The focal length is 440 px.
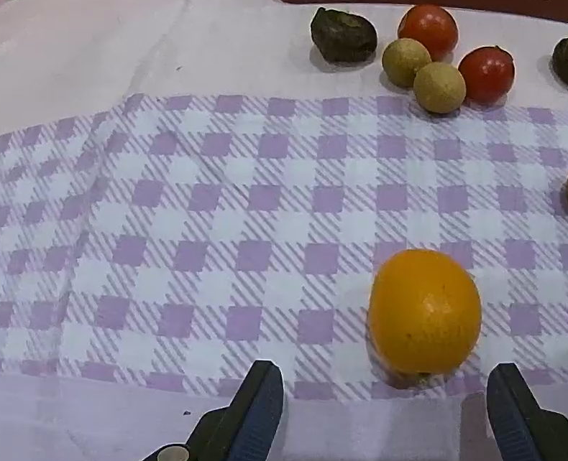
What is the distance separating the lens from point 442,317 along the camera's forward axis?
0.377 ft

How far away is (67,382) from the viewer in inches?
5.67

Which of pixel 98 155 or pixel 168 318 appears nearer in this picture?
pixel 168 318

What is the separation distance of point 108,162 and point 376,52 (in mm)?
144

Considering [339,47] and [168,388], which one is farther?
[339,47]

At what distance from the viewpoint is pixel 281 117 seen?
0.198 meters

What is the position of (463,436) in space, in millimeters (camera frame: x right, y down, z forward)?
(55, 66, 121)

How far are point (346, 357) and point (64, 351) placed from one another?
0.345ft

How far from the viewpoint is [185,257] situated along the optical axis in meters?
0.166

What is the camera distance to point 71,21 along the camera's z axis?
0.289 m

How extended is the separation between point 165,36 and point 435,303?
8.92 inches

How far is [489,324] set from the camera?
0.452 ft

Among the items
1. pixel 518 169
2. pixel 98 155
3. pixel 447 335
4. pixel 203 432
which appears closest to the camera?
pixel 203 432

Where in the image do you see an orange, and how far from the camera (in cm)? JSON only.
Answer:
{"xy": [424, 320], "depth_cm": 11.5}

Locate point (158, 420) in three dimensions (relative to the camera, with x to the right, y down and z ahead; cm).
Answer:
(-4.5, 6.3, 13.7)

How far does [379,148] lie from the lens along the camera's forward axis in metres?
0.182

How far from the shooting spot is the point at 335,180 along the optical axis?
17.7 centimetres

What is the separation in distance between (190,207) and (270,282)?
0.048 metres
